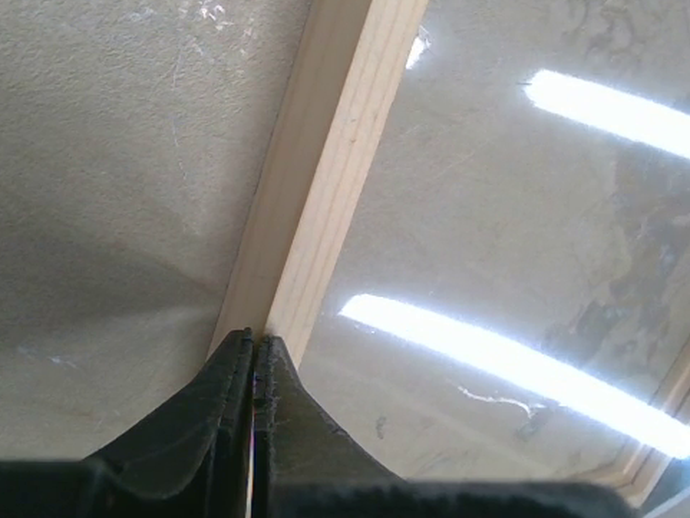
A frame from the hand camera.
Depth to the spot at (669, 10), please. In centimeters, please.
approx. 21.3 centimeters
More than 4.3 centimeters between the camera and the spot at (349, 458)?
yes
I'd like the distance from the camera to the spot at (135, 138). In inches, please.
approx. 4.9 inches
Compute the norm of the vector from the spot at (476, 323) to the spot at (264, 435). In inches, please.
approx. 6.4 inches
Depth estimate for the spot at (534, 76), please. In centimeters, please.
approx. 18.9 centimeters
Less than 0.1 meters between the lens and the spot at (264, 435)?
yes
